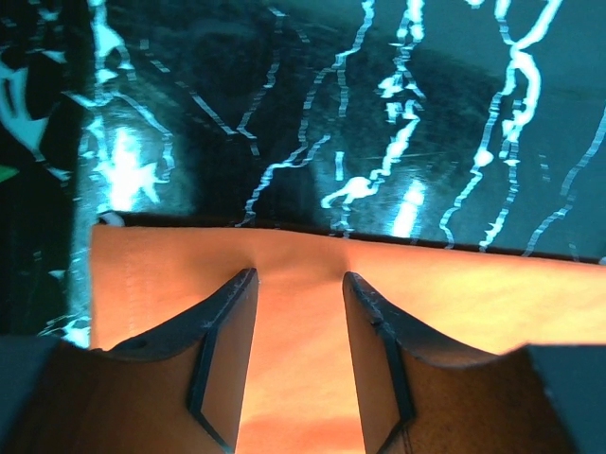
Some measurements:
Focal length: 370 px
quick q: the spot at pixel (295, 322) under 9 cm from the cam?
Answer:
Nope.
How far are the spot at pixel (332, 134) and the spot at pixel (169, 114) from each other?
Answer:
5.8 cm.
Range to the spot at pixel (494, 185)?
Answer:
16.3 cm.
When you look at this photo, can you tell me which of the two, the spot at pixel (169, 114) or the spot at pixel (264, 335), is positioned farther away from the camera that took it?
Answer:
The spot at pixel (264, 335).
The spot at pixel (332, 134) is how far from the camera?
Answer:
13.8 cm.
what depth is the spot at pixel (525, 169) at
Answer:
16.3 cm.
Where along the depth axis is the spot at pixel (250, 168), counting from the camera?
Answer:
13.6 cm.
